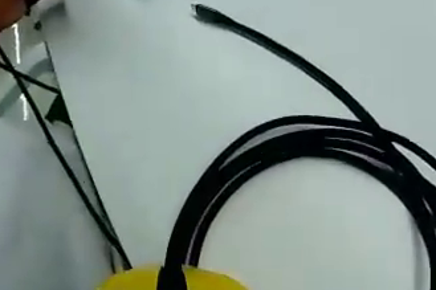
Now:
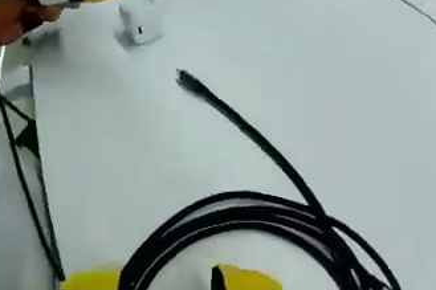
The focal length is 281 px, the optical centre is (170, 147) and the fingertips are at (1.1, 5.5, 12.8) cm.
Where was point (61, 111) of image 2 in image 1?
[83, 75]
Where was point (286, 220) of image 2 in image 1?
[342, 142]
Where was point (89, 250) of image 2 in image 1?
[140, 212]
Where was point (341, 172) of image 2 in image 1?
[389, 84]
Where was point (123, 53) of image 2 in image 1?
[135, 2]
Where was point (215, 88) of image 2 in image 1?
[236, 17]
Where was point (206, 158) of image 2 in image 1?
[243, 89]
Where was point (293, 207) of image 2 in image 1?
[346, 126]
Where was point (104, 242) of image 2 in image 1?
[152, 200]
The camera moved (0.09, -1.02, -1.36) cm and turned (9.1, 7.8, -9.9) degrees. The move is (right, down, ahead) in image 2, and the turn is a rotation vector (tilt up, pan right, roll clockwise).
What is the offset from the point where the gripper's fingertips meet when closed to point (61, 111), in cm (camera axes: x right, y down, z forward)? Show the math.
Match in image 1: (83, 75)
Lens distortion: too large to triangulate
Depth by eye ~ 22.7 cm
Right of the camera ~ -9.4 cm
Down from the camera ~ -3.0 cm
From the fingertips = (right, down, depth) - fingertips = (-9.4, -3.0, 22.7) - (1.1, 5.5, 12.8) = (-10.5, -8.5, 9.9) cm
Between the fingers? no
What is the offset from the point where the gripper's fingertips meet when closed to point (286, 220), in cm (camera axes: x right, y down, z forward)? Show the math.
Match in image 1: (342, 142)
Lens distortion: too large to triangulate
Depth by eye ~ 14.5 cm
Right of the camera ~ 6.5 cm
Down from the camera ~ 4.1 cm
From the fingertips = (right, down, depth) - fingertips = (6.5, 4.1, 14.5) - (1.1, 5.5, 12.8) = (5.4, -1.4, 1.7) cm
Between the fingers? no
